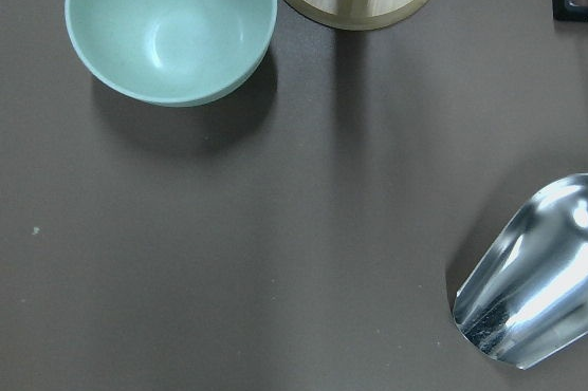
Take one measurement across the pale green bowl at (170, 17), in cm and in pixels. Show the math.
True span ≈ 13.0 cm
Opposite edges: (67, 22), (274, 22)
Span in pixels = 274 − 67 = 207 px
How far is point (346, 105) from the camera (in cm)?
37.1
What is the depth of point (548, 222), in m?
0.342
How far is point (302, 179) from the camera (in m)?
0.360
